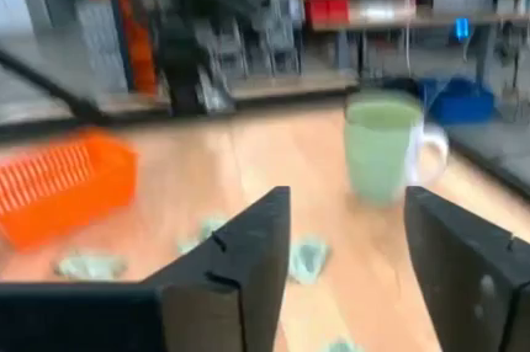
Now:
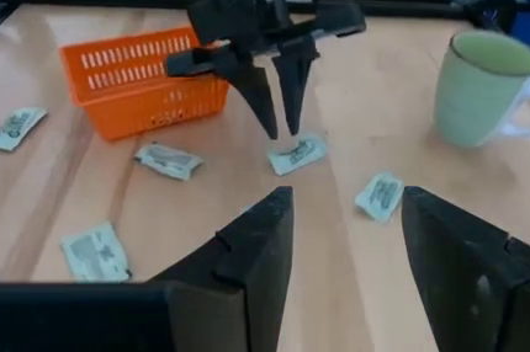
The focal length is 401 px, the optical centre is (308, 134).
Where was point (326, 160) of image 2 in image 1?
hidden
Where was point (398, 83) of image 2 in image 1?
[318, 161]
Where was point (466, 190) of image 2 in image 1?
[388, 241]
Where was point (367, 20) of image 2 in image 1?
[288, 116]
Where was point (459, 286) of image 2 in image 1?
on the gripper
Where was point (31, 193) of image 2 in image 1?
out of view
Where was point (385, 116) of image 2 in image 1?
[307, 191]
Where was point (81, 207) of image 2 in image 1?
out of view
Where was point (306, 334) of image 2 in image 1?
out of view
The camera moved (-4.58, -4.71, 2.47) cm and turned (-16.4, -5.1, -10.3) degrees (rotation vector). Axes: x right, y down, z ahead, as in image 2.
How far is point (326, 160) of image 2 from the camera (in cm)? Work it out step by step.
In image 1: hidden, so can't triangulate
Estimated depth ≈ 39.8 cm
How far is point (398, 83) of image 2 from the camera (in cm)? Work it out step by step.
In image 1: (318, 161)
Lens distortion: small
Without the rotation = (318, 161) rotated by (16.4, 5.1, 10.3) degrees = (360, 50)
Parallax in x = 360 - 398 = -38 px
Pixels from centre = 360 - 308 = 52 px
Depth = (focal length × move right - pixels from centre × move ahead) / parallax = (401 × (-4.58) - 52 × 2.47) / (-38) = (-1836.58 - 128.44) / (-38) = -1965.02 / (-38) = 51.7 cm
